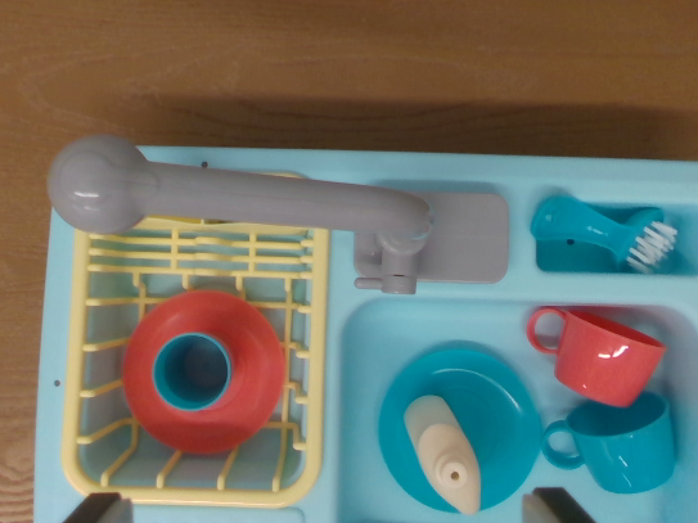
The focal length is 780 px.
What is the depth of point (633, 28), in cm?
54.7
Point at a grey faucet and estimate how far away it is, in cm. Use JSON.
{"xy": [106, 186], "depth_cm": 24.7}
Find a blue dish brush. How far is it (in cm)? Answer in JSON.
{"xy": [639, 243], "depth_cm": 44.9}
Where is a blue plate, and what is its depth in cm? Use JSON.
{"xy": [491, 404], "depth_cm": 48.6}
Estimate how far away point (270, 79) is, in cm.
55.0
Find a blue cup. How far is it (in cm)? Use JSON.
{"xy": [625, 443], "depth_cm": 43.3}
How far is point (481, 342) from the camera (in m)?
0.50
